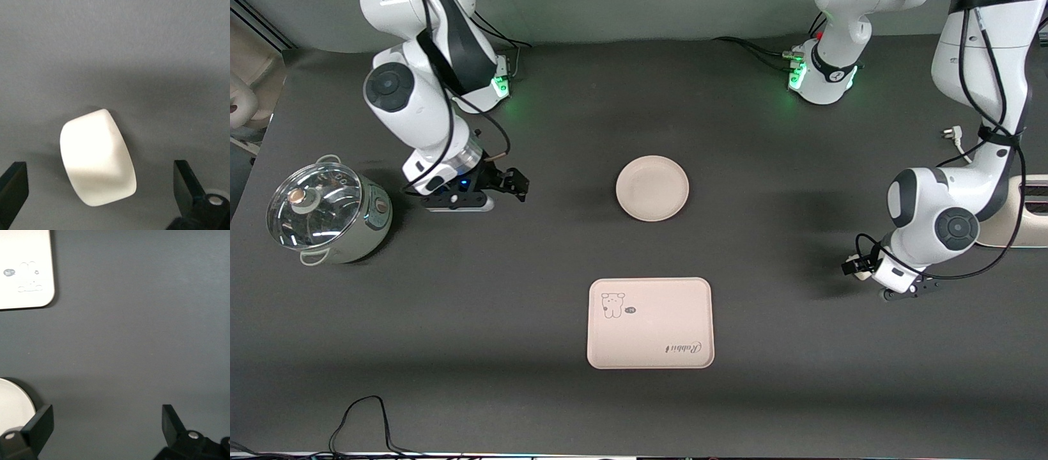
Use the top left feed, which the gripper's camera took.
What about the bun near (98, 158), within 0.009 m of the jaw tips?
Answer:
No.
